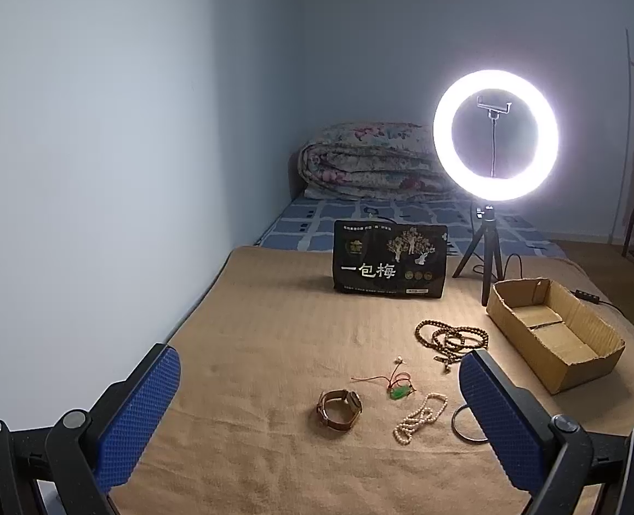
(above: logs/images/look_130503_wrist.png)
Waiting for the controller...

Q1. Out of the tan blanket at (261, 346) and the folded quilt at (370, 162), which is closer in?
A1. The tan blanket

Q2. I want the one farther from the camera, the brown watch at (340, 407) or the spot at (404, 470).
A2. The brown watch at (340, 407)

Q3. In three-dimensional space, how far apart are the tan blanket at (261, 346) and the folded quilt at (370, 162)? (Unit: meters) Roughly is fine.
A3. Approx. 1.05 m

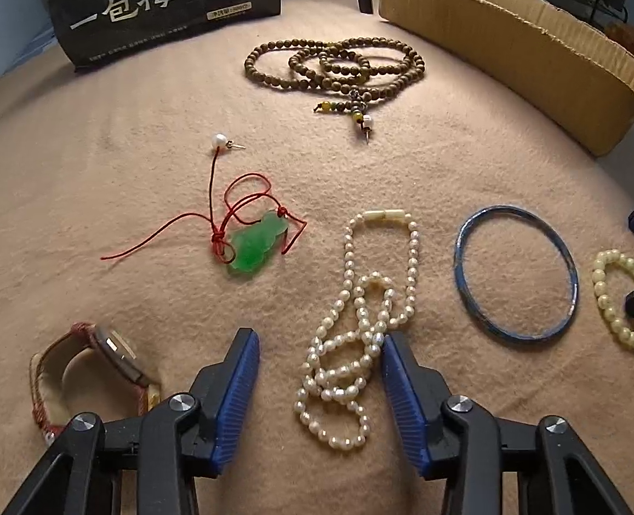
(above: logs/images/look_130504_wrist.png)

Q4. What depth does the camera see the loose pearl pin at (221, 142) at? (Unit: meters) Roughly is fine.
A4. Approx. 0.17 m

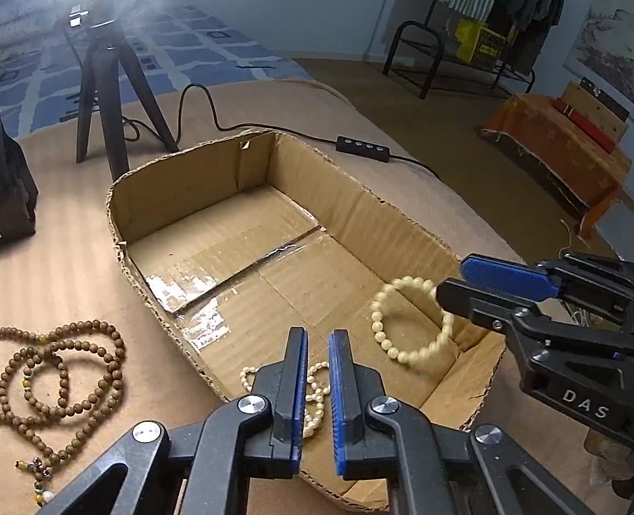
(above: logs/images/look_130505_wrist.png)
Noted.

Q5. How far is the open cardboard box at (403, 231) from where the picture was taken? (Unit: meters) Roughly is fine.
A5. Approx. 0.26 m

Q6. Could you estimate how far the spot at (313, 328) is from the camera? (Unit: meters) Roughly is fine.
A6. Approx. 0.24 m

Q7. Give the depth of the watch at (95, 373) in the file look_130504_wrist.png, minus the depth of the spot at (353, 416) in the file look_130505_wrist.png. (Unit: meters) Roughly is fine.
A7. 0.03 m

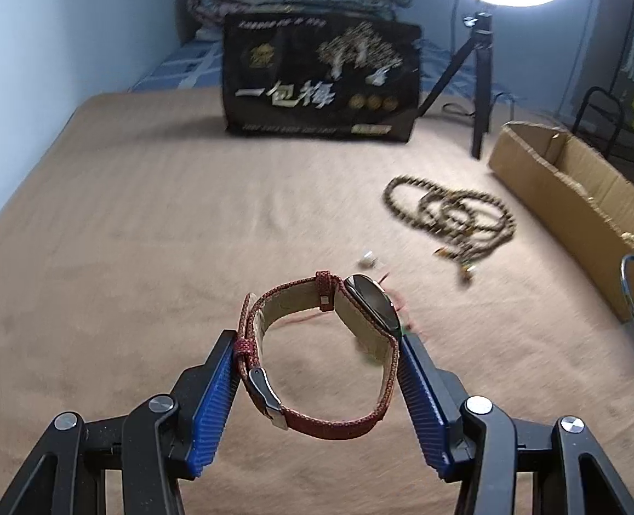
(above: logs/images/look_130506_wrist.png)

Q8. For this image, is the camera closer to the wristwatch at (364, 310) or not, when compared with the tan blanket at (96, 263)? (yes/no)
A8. Yes

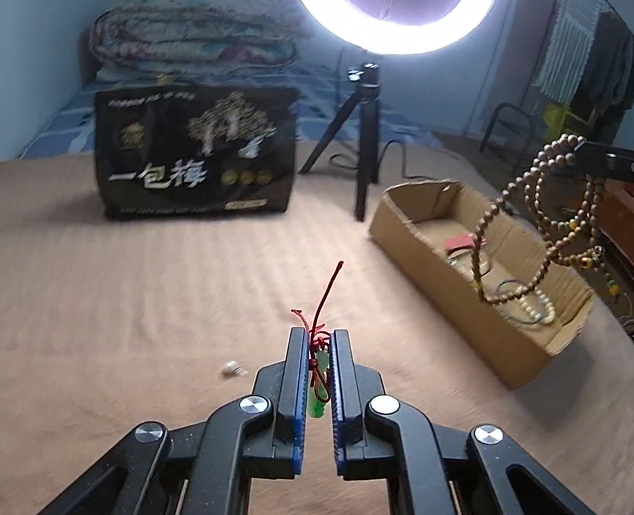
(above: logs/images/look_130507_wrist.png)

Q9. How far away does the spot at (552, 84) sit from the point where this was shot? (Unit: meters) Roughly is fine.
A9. Approx. 1.51 m

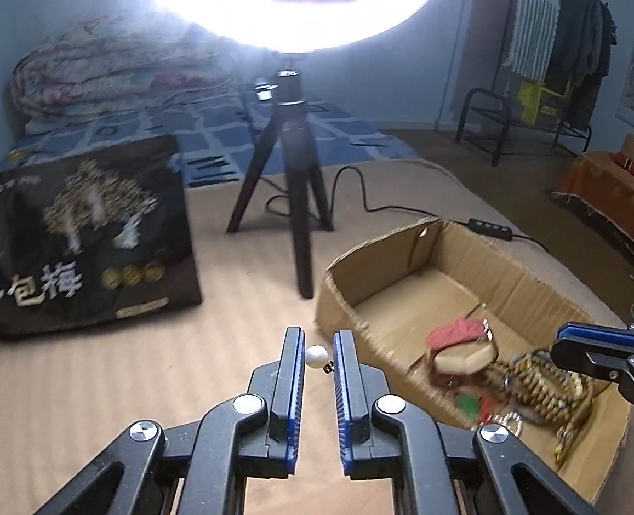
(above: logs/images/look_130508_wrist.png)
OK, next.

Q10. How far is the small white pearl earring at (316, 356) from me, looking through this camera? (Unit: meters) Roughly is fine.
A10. Approx. 0.13 m

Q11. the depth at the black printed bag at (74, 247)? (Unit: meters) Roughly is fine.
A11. Approx. 0.22 m

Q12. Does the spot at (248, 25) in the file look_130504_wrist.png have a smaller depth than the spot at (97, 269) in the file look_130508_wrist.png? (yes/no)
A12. No

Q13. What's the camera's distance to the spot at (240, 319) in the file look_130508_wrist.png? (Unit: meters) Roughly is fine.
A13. Approx. 0.29 m

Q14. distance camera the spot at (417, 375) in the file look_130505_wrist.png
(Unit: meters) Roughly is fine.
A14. Approx. 0.23 m

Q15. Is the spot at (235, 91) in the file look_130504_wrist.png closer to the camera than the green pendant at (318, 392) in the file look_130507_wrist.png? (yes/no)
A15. No

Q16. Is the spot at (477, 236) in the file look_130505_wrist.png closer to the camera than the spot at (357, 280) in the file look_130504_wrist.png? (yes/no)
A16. No

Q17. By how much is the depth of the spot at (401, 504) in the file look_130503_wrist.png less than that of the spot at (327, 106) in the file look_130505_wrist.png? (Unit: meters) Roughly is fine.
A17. 0.22 m

